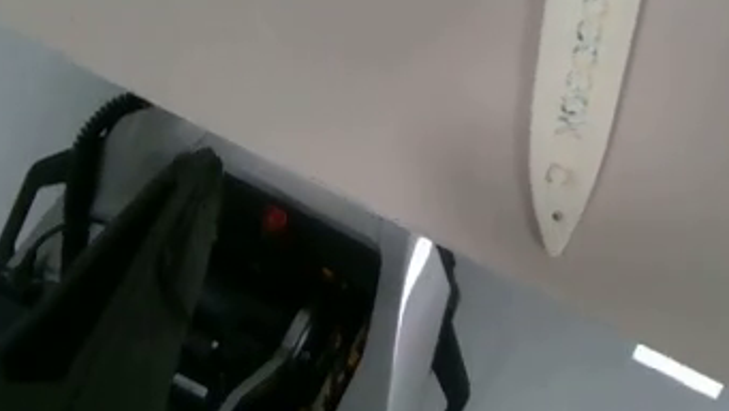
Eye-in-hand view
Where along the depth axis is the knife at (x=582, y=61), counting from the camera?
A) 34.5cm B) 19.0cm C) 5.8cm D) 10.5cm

B) 19.0cm

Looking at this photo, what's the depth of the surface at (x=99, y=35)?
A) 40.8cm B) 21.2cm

B) 21.2cm

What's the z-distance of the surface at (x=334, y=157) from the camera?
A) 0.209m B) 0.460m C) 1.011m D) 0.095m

A) 0.209m

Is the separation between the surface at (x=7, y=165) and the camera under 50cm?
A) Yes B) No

B) No

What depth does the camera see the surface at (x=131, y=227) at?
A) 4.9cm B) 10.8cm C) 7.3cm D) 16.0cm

B) 10.8cm

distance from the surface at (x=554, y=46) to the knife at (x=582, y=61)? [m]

0.009m

